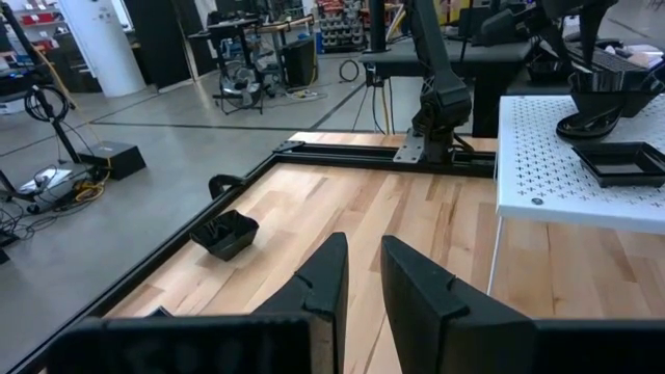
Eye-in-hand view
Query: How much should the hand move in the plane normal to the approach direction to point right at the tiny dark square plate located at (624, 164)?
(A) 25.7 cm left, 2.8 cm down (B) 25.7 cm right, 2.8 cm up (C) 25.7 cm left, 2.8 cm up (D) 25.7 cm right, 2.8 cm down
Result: (D) 25.7 cm right, 2.8 cm down
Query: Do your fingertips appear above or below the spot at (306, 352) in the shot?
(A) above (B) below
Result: (A) above
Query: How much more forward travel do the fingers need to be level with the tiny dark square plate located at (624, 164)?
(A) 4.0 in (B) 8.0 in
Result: (B) 8.0 in
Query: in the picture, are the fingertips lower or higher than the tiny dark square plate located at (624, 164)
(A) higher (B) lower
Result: (B) lower
